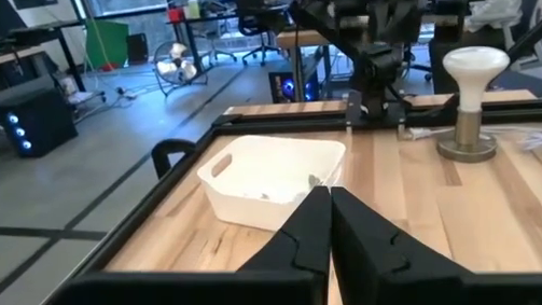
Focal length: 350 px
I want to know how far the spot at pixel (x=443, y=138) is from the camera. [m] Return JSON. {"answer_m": 0.616}
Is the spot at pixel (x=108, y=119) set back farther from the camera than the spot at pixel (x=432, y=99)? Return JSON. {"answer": true}
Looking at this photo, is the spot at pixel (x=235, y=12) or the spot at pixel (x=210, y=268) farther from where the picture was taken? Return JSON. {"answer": "spot at pixel (x=235, y=12)"}
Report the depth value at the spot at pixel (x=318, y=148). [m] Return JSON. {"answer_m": 0.547}
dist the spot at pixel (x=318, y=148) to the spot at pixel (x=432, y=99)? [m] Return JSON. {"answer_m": 0.437}
